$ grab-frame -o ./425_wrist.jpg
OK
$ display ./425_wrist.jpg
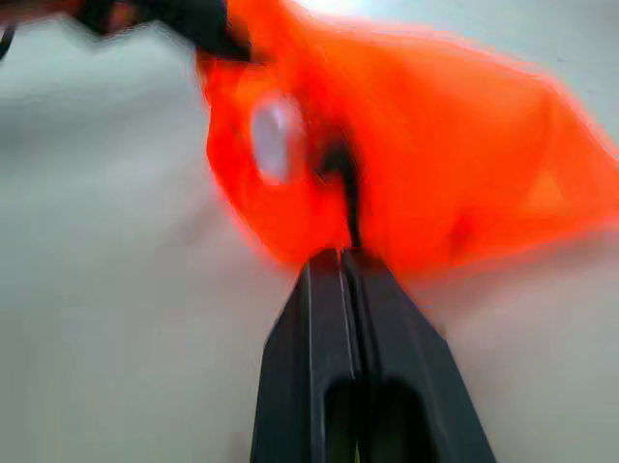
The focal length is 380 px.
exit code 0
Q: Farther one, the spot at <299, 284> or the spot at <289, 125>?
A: I think the spot at <289, 125>.
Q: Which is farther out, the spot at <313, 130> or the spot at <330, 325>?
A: The spot at <313, 130>.
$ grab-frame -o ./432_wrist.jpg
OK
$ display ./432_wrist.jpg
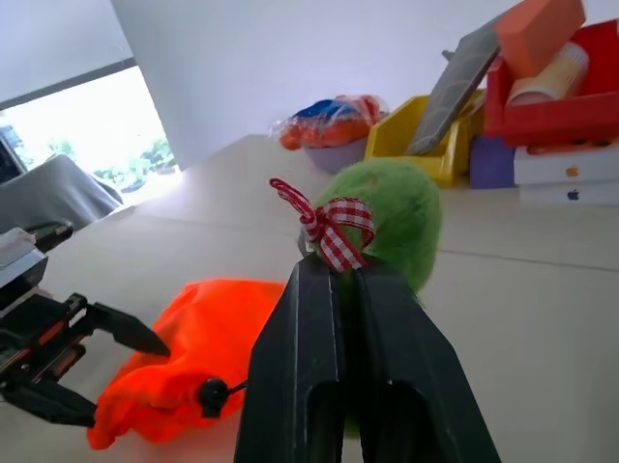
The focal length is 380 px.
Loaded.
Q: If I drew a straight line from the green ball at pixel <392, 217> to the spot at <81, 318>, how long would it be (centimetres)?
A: Best guess: 27.7 cm.
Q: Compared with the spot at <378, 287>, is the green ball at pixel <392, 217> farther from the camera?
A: yep
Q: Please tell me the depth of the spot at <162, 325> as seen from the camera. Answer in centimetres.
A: Depth: 30.9 cm.
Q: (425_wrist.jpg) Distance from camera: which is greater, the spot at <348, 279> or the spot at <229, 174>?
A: The spot at <229, 174> is more distant.
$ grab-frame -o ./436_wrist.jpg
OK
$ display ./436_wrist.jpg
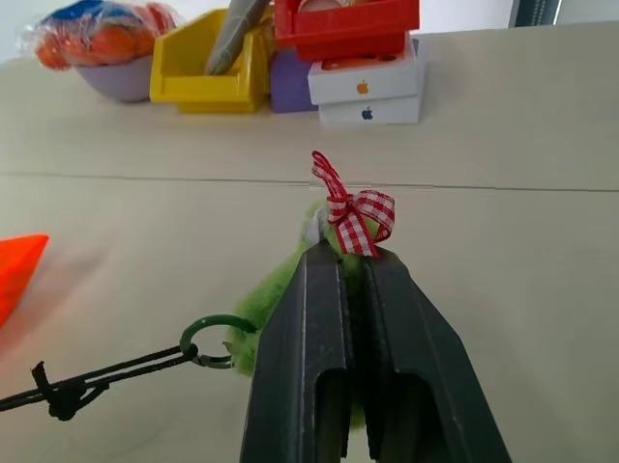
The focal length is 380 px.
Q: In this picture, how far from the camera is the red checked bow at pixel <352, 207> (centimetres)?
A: Approximately 8.4 cm.
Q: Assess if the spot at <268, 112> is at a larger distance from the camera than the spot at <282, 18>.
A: yep
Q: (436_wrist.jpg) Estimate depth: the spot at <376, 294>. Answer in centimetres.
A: Close to 7.1 cm.
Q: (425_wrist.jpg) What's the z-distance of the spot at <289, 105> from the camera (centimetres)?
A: Somewhere near 11.5 cm.
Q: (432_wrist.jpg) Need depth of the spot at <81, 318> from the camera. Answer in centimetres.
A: Estimated at 28.7 cm.
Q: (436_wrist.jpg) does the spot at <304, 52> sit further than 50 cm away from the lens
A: nope
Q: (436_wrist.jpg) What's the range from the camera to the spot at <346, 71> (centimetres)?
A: About 34.6 cm from the camera.
